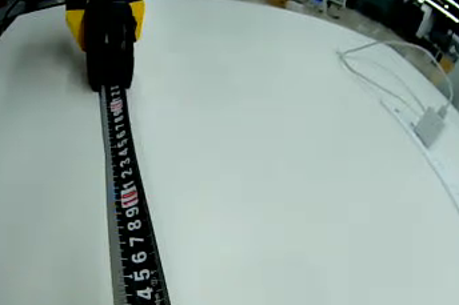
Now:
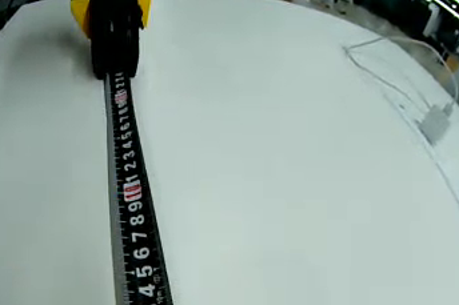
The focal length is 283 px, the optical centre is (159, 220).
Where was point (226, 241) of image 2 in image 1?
[222, 247]
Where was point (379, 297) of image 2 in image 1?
[377, 299]
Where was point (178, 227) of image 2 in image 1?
[174, 233]
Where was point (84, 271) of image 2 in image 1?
[82, 278]
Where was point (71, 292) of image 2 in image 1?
[69, 299]
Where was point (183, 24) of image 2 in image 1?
[177, 33]
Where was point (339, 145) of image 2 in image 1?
[334, 149]
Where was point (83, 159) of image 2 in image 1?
[79, 167]
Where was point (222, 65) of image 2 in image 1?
[216, 73]
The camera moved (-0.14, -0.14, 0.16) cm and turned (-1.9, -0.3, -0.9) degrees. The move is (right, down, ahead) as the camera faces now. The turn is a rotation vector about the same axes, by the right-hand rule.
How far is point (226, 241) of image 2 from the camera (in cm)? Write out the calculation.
In image 1: (222, 247)
Lens distortion: small
Corrected for the turn = (222, 247) rotated by (1.9, 0.3, 0.9) degrees = (223, 239)
Parallax in x = 223 − 226 = -3 px, too small to triangulate
Depth by eye ≈ 15.8 cm
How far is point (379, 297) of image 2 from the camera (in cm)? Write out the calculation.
In image 1: (377, 299)
Lens distortion: too large to triangulate
Depth by eye ≈ 14.3 cm
